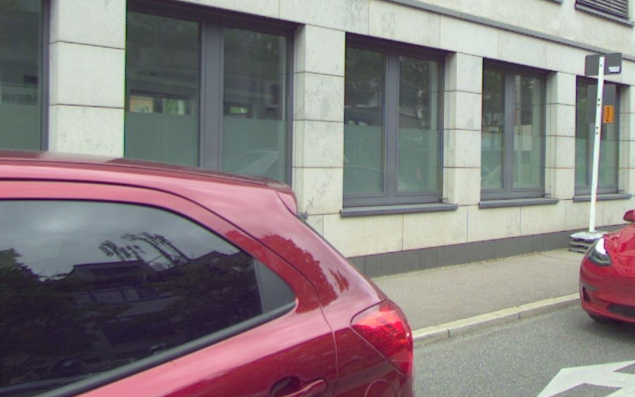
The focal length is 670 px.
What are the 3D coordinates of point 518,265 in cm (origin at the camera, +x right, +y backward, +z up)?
(268, -913, -84)

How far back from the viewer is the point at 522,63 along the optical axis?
10.2m

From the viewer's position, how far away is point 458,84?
9.03m

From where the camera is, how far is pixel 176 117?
21.1 feet

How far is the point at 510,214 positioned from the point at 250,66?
475cm

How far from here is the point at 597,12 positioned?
1159cm

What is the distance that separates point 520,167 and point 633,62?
3.83m

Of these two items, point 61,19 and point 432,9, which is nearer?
point 61,19

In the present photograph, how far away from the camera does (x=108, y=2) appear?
5.68 m

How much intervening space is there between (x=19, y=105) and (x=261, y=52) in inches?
220

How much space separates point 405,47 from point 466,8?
120cm

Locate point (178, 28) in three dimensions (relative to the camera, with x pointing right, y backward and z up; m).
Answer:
(-1.80, -8.61, 2.13)

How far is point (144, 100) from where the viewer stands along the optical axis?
6.19 meters

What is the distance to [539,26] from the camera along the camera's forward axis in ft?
34.0

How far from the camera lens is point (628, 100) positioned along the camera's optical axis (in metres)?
12.7

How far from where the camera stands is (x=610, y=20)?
1193 centimetres

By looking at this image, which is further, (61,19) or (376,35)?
(376,35)

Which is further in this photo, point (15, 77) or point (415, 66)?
point (415, 66)

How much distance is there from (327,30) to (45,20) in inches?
121

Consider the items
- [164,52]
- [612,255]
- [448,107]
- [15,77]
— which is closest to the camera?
[15,77]

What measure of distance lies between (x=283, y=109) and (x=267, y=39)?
252 centimetres

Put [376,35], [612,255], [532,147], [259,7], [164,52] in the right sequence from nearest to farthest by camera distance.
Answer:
[612,255]
[259,7]
[376,35]
[164,52]
[532,147]

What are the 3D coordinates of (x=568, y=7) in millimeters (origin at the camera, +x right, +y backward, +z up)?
(4072, -10884, 2994)
